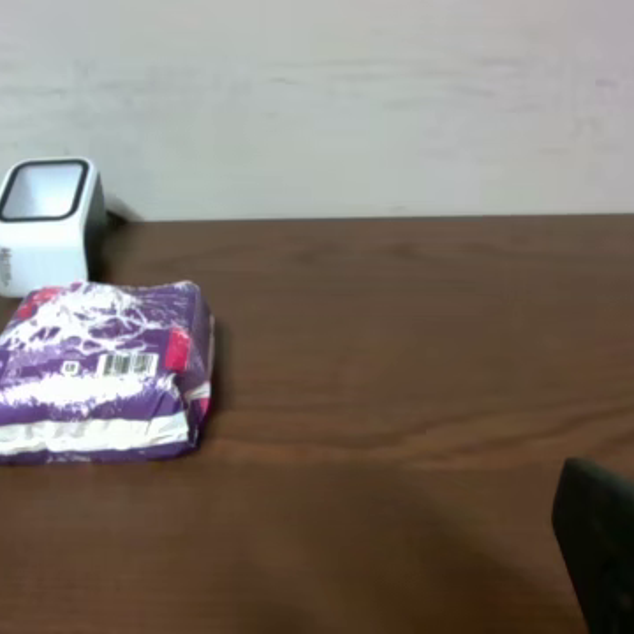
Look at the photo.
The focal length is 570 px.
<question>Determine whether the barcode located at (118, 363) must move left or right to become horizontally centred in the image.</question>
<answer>Right</answer>
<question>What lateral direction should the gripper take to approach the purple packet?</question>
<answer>Left</answer>
